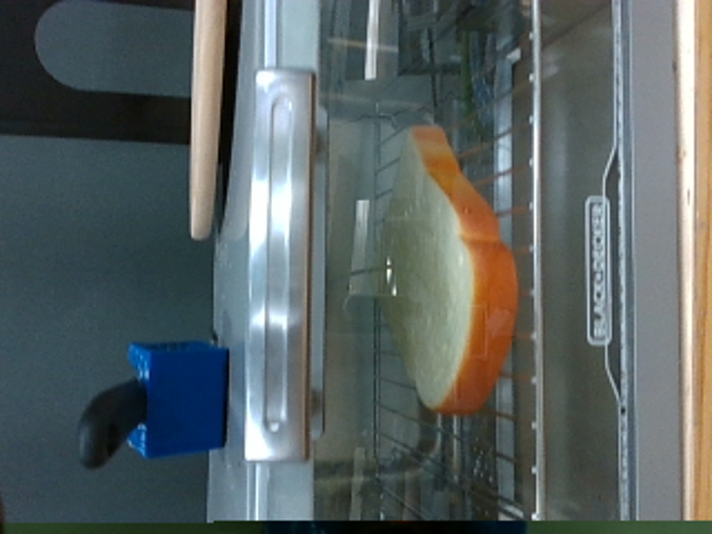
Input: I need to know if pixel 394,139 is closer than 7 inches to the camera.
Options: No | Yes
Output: No
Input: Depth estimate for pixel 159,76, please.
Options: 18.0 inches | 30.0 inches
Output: 18.0 inches
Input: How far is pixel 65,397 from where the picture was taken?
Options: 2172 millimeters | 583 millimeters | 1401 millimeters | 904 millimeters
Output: 583 millimeters
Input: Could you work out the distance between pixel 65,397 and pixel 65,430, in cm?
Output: 3.0 centimeters
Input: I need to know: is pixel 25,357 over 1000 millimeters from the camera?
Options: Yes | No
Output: No
